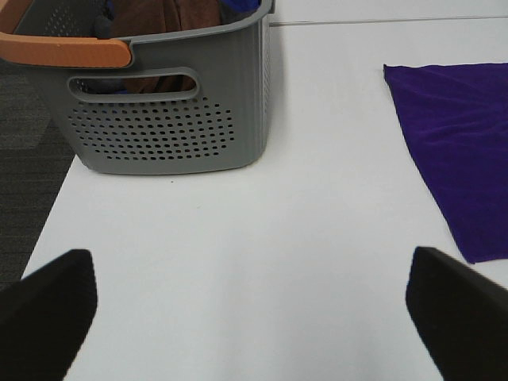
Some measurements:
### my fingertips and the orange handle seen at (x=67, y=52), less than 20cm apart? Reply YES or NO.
NO

